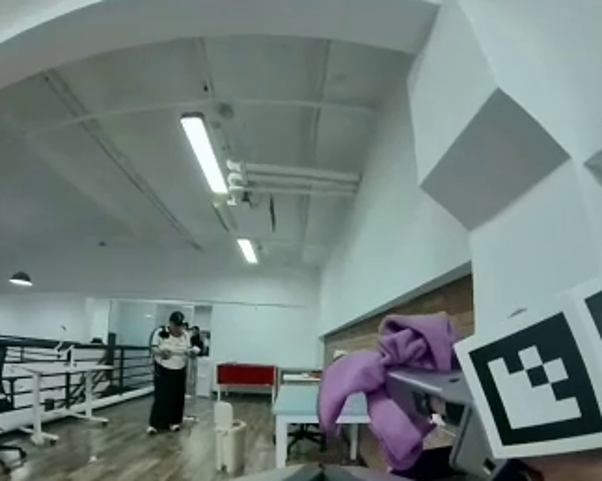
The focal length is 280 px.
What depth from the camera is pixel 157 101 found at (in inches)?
103.33

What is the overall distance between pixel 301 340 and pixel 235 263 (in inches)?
77.33

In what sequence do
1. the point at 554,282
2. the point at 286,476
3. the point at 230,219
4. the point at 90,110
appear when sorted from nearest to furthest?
1. the point at 286,476
2. the point at 554,282
3. the point at 90,110
4. the point at 230,219

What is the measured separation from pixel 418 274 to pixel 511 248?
72.3cm

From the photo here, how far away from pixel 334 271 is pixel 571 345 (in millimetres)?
4008

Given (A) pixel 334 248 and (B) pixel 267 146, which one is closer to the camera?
(B) pixel 267 146

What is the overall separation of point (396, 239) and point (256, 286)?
400.8 centimetres

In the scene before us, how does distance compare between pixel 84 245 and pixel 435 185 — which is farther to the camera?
pixel 84 245

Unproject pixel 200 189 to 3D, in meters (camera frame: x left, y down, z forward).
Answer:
(1.411, -0.763, 4.031)

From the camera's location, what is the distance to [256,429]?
300.9 cm

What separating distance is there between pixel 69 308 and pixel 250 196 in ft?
13.741

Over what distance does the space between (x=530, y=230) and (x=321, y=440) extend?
306.0 cm

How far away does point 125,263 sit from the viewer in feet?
16.819

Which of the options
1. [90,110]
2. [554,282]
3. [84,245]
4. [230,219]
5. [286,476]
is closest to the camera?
[286,476]

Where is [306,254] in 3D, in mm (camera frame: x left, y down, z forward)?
(-101, 250, 5220)

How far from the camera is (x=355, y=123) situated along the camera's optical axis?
2675 mm

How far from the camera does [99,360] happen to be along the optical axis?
398.0 cm

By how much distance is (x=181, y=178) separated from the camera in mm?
3809

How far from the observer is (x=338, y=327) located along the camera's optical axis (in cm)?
339.4

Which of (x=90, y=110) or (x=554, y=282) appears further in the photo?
(x=90, y=110)

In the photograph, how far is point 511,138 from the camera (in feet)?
1.811

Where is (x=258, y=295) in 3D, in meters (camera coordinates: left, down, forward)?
(0.829, 1.026, 5.289)

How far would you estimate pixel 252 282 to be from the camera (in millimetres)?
5377
